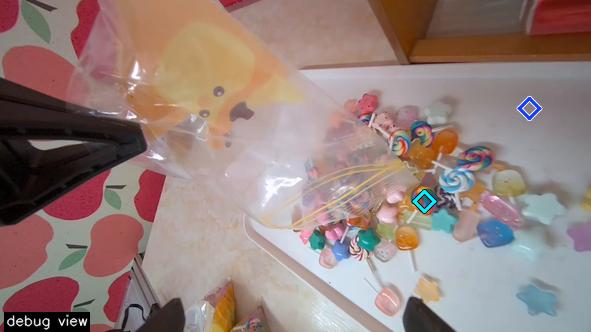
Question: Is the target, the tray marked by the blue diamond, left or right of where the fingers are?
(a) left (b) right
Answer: (b)

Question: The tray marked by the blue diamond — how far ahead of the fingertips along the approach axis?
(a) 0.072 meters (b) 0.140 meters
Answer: (b)

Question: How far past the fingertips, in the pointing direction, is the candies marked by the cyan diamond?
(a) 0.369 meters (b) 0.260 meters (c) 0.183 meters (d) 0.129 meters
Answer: (d)

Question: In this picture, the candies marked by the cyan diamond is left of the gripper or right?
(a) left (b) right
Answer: (b)

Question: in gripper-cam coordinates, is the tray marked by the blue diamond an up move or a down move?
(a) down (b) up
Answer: (b)

